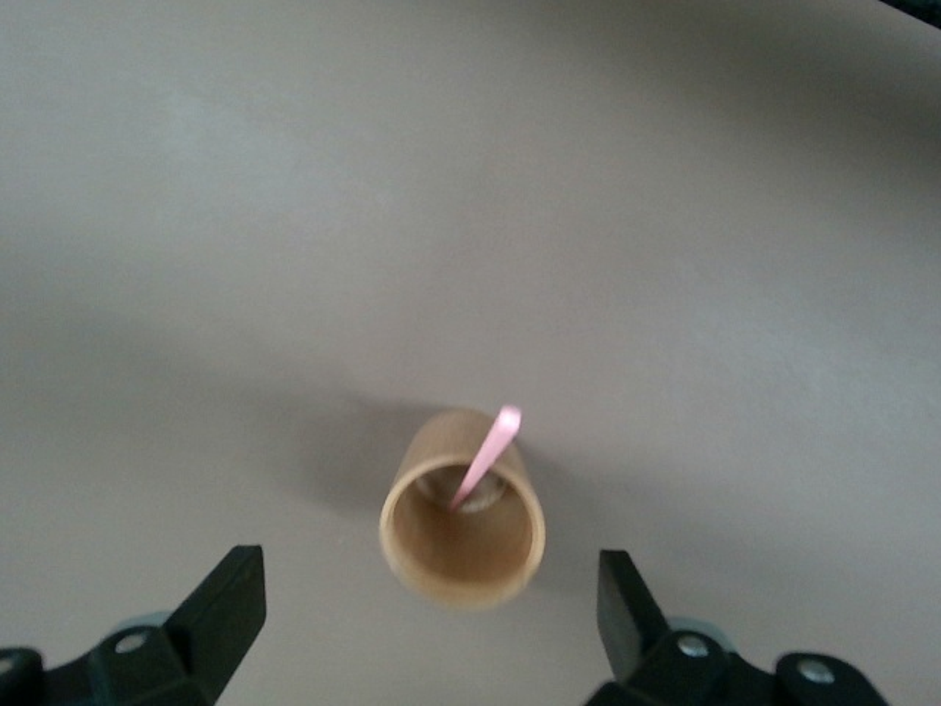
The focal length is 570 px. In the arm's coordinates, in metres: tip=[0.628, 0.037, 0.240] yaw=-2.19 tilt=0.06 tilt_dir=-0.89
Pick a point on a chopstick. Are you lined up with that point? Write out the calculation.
Chopstick: at (487, 456)
Spot straight below the gripper: (446, 459)
Offset right in the picture ≈ 0.018 m
Offset up in the picture ≈ 0.012 m
Picture right, in the arm's axes = (cos(yaw), sin(yaw)) = (cos(-2.19), sin(-2.19)) = (-0.580, -0.814)
Picture up, in the arm's axes = (-sin(yaw), cos(yaw)) = (0.814, -0.580)
Move = offset right × picture right + offset up × picture up = 0.018 × (-0.580, -0.814) + 0.012 × (0.814, -0.580) = (-0.001, -0.022) m
Target = tip + move = (0.628, 0.037) + (-0.001, -0.022) = (0.627, 0.015) m
Distance to move = √((-0.001)² + (-0.022)²) = 0.022 m
Lined up (within 0.02 m)? 0.022 ≥ 0.02, so no
